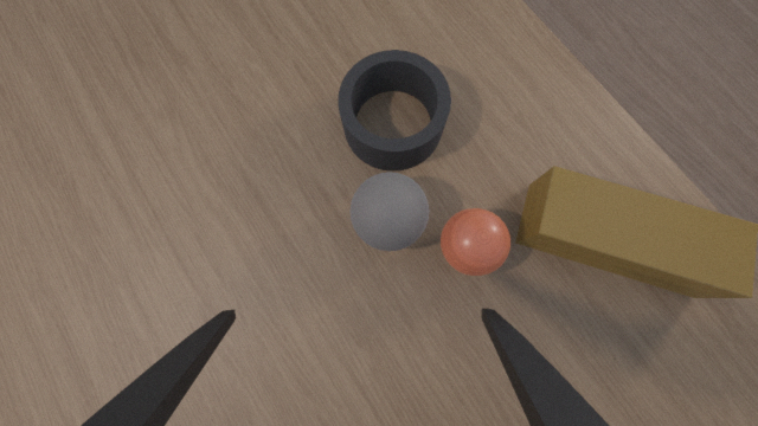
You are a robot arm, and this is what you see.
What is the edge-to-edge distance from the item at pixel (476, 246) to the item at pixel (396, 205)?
Around 15 mm.

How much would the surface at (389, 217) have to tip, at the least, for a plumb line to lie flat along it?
Around 69 deg.

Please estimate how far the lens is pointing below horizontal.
Around 77 deg.

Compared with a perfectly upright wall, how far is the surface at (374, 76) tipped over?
Around 0 deg.

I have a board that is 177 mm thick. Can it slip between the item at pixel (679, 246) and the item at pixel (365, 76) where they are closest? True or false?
False.

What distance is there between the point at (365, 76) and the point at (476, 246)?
Around 182 mm.

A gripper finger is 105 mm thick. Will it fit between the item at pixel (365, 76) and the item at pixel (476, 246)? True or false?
False.

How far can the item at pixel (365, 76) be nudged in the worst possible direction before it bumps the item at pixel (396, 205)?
Around 16 mm.

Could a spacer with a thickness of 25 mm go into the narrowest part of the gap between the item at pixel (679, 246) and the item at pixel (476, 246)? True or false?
False.

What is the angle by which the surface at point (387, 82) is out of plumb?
Around 0 deg.

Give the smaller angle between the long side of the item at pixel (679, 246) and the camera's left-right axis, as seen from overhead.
Around 18 deg.

